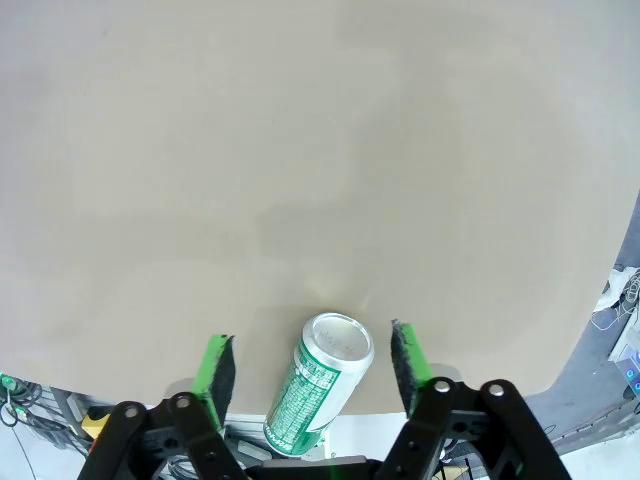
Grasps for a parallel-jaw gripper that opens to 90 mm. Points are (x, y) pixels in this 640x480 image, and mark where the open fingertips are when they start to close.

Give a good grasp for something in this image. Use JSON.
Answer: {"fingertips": [[260, 358], [362, 391]]}

